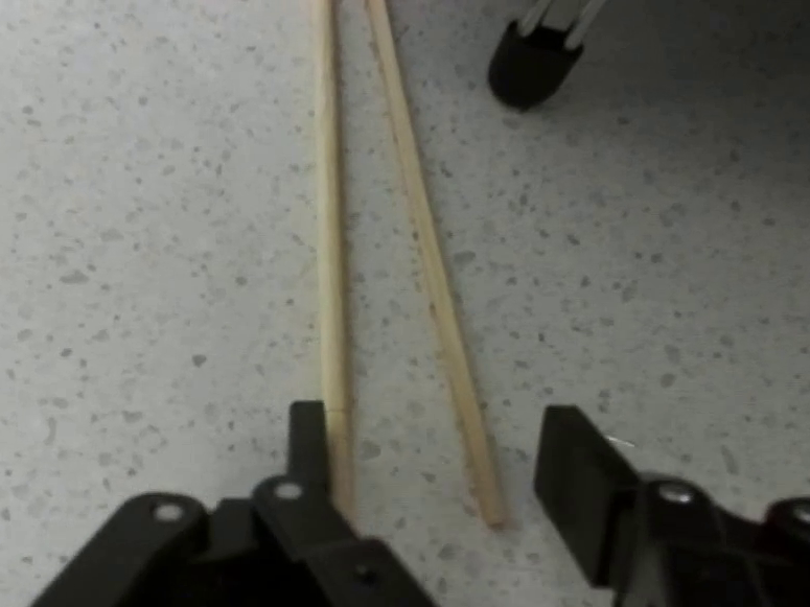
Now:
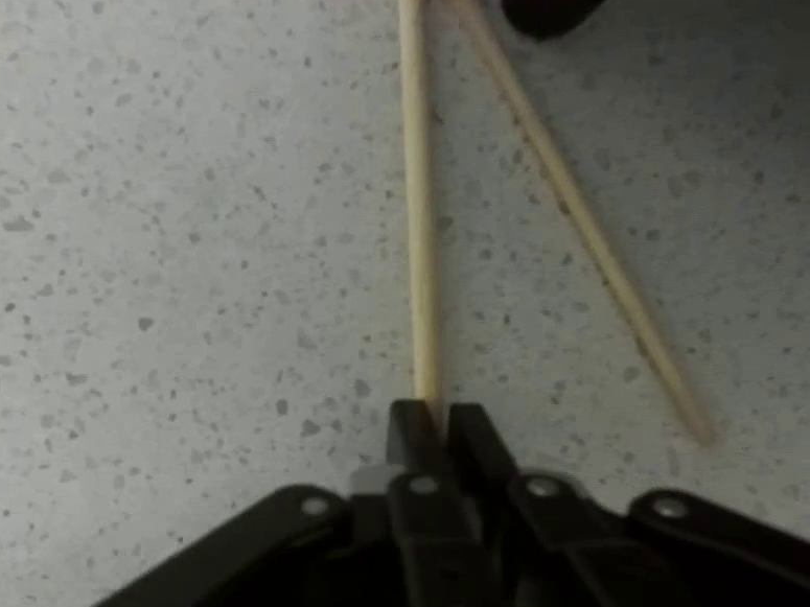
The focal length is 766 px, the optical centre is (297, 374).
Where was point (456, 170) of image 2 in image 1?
[471, 214]
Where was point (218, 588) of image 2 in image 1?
on the gripper
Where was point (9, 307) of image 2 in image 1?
[66, 352]
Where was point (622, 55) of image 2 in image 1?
[595, 119]
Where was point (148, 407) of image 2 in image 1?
[207, 440]
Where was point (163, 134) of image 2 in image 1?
[206, 196]
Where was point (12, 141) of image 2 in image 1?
[67, 208]
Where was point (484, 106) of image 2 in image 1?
[486, 162]
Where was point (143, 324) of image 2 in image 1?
[197, 360]
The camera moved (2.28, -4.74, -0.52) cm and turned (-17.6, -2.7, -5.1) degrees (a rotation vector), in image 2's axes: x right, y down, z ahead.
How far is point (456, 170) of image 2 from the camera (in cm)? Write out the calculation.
Match in image 1: (471, 214)
Lens distortion: small
Without the rotation = (471, 214) rotated by (17.6, 2.7, 5.1) degrees = (560, -40)
Disparity in y = -40 - 170 = -210 px
Pixels from centre = -40 - 374 = -414 px
Depth = (focal length * move down - pixels from centre * move ahead) / disparity = (766 * (-4.74) - (-414) * (-0.52)) / (-210) = (-3630.84 - 215.28) / (-210) = -3846.12 / (-210) = 18.3 cm
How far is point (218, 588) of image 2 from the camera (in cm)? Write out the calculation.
Match in image 1: it moves with the camera, so can't triangulate
Estimated depth ≈ 10.0 cm
